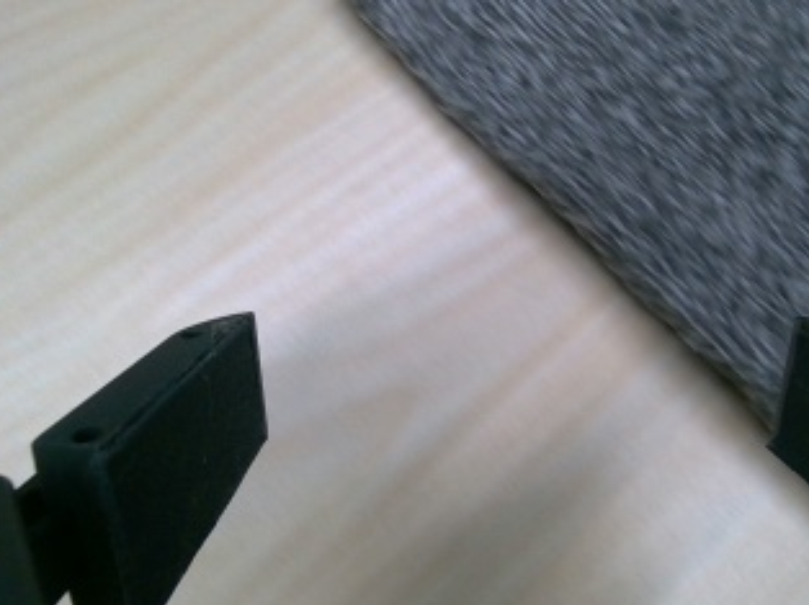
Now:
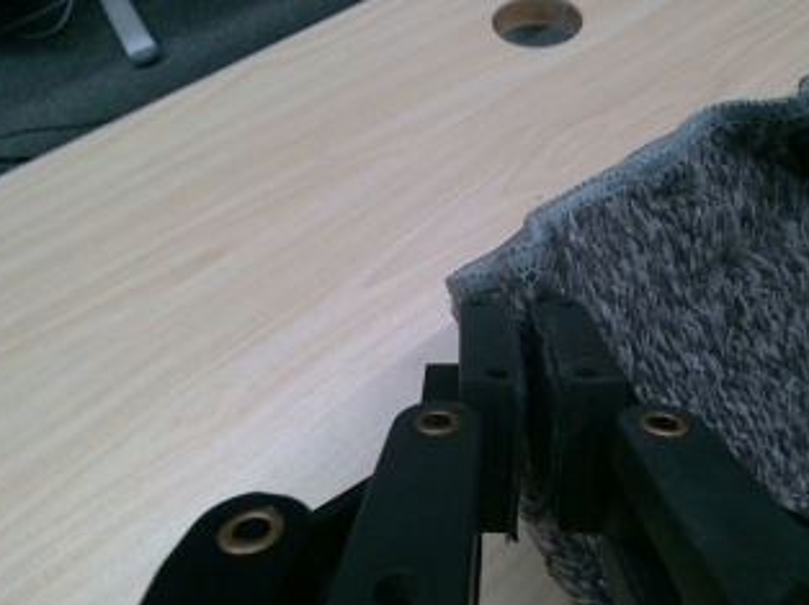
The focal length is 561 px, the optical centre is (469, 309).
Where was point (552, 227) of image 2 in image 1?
moved
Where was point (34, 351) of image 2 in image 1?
out of view
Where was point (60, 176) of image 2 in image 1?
out of view
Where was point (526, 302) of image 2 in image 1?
moved
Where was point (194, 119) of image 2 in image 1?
out of view
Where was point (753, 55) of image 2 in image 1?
out of view
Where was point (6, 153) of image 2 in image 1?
out of view
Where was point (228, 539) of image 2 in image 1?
on the gripper
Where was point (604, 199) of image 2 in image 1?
moved
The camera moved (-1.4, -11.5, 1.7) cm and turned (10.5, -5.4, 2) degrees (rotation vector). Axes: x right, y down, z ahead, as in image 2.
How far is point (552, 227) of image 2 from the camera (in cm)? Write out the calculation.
In image 1: it moved, so can't triangulate
Estimated depth: about 9.9 cm
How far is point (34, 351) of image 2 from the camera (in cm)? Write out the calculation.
In image 1: out of view, so can't triangulate
Estimated depth: about 21.6 cm
